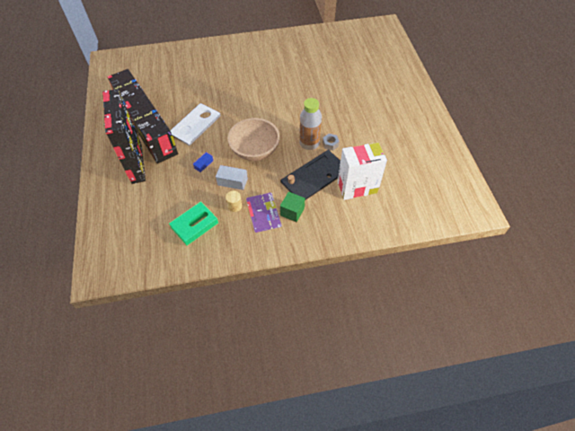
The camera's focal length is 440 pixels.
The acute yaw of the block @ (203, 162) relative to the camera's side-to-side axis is 53 deg.
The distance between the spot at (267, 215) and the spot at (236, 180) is 0.09 m.
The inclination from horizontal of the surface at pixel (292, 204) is 1 deg.
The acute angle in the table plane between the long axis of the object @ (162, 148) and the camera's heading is 32 deg.
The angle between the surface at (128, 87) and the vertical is 90 deg.
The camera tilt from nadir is 33 deg.
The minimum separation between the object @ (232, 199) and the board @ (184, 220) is 0.03 m.
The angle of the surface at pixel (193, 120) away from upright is 90 deg.
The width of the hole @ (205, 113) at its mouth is 0.03 m.
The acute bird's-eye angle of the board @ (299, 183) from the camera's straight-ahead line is 52 deg.
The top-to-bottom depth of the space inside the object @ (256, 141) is 0.04 m.
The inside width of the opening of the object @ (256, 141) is 0.10 m.
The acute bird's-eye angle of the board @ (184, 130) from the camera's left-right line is 56 deg.
